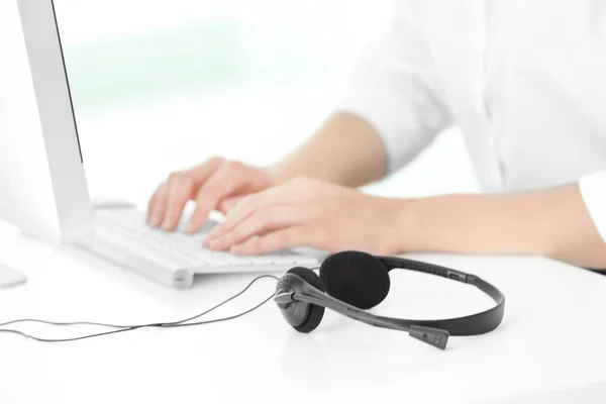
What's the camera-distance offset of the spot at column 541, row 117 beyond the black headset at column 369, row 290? 0.352 m
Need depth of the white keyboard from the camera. 1.228 m
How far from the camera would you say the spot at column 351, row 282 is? 1.088 m
